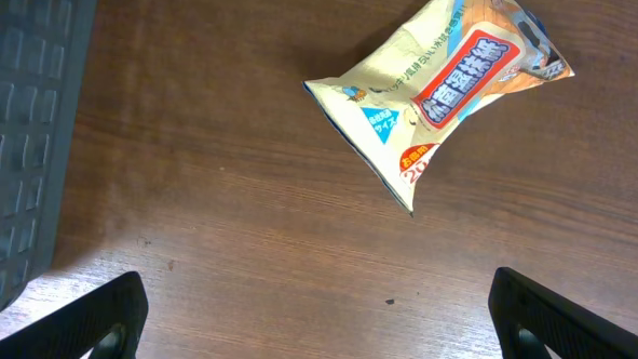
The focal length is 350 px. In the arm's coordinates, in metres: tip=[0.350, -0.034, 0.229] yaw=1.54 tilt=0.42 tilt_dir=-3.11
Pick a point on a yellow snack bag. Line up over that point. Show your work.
Yellow snack bag: pixel (472, 52)
Spot straight below the gripper: (326, 193)
Gap right in the image ≈ 0.116 m
Gap up in the image ≈ 0.121 m
Image right, in the arm's axes = (cos(yaw), sin(yaw)) = (cos(1.54), sin(1.54)) = (0.031, 1.000)
Image up, in the arm's axes = (-sin(yaw), cos(yaw)) = (-1.000, 0.031)
Move = gap right × image right + gap up × image up = 0.116 × (0.031, 1.000) + 0.121 × (-1.000, 0.031) = (-0.117, 0.120) m
Goal = tip + move = (0.350, -0.034) + (-0.117, 0.120) = (0.233, 0.086) m
Distance to move = √((-0.117)² + 0.120²) = 0.168 m
Lined up to begin with (within 0.02 m)? 0.168 ≥ 0.02, so no
